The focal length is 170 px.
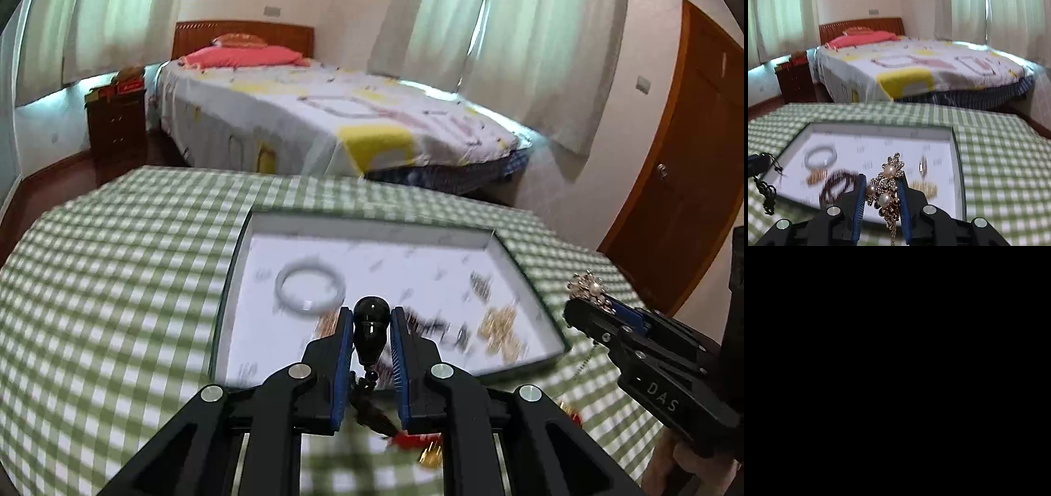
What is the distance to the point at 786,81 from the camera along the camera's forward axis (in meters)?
1.738

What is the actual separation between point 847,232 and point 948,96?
2.252 ft

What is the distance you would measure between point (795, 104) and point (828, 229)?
70.9cm

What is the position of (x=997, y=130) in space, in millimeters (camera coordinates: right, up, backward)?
(249, -13, -376)

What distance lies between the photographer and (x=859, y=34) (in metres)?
1.965

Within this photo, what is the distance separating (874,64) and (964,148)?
1.742 ft

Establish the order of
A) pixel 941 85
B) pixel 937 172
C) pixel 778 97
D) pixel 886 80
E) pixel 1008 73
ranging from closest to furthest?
pixel 937 172
pixel 886 80
pixel 941 85
pixel 1008 73
pixel 778 97

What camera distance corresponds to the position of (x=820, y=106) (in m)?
0.524

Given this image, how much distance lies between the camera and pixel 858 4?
213.8 cm

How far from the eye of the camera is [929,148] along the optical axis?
33.0 cm

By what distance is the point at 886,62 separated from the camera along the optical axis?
0.728 m

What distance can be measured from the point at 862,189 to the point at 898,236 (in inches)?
5.45

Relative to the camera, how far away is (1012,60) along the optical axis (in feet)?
3.995

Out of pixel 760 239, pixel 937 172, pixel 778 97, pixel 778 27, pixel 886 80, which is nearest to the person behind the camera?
pixel 760 239

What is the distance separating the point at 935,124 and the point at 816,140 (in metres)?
0.270

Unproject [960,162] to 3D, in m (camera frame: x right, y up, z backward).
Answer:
(0.096, -0.059, -0.248)

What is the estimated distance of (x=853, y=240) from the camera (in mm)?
60

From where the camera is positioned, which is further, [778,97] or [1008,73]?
[778,97]

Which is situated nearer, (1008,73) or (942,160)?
(942,160)

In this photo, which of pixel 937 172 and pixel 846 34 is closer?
pixel 937 172

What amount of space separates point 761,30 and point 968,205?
8.514 feet

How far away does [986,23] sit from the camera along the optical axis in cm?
135.5

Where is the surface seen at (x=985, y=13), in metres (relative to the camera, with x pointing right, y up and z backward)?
(0.920, 1.133, -1.300)
